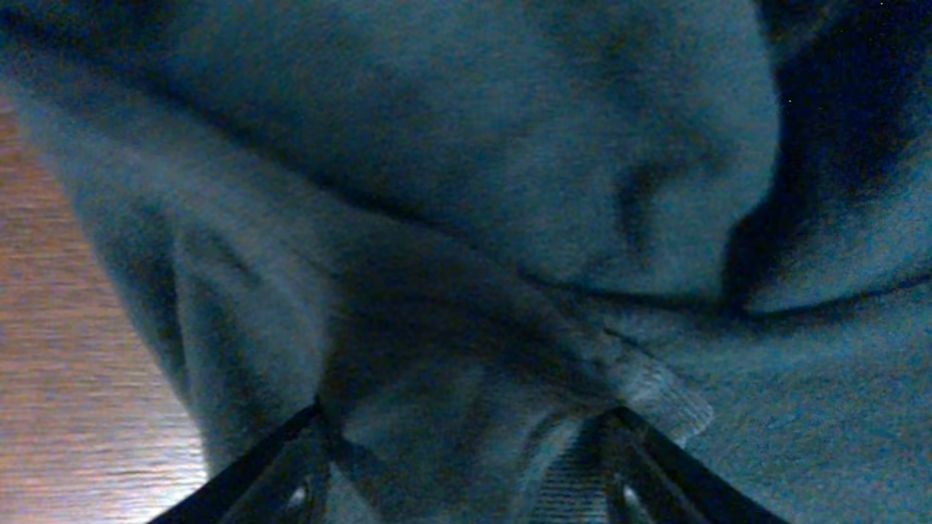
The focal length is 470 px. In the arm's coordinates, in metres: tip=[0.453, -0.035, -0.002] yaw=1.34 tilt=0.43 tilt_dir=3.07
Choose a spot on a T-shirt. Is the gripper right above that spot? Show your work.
T-shirt: at (490, 219)
Where the gripper would land: (463, 429)
Error right in the image ≈ 0.005 m
Error up in the image ≈ 0.042 m
Image right, in the arm's axes = (cos(yaw), sin(yaw)) = (cos(1.34), sin(1.34)) = (0.229, 0.973)
Image up, in the arm's axes = (-sin(yaw), cos(yaw)) = (-0.973, 0.229)
Move = error right · image right + error up · image up = 0.005 · (0.229, 0.973) + 0.042 · (-0.973, 0.229) = (-0.040, 0.014) m
Target = tip + move = (0.453, -0.035) + (-0.040, 0.014) = (0.413, -0.021) m
Length of the move = √((-0.040)² + 0.014²) = 0.042 m
Lined up (within 0.02 m)? 0.042 ≥ 0.02, so no
